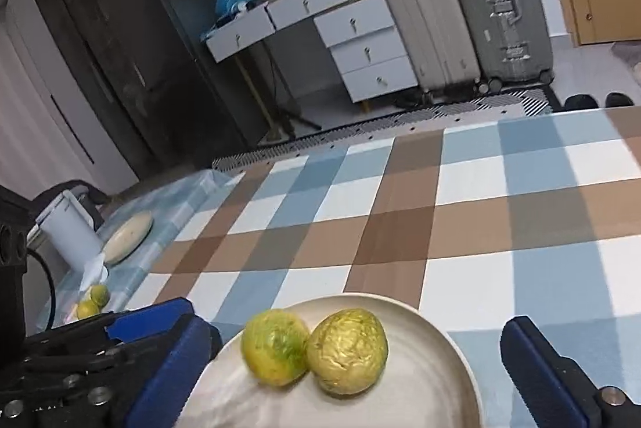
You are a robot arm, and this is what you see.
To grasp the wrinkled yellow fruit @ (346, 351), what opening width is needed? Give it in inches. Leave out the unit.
1.9
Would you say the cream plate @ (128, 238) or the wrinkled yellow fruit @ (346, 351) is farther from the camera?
cream plate
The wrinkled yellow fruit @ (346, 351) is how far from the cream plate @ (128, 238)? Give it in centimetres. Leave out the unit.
89.9
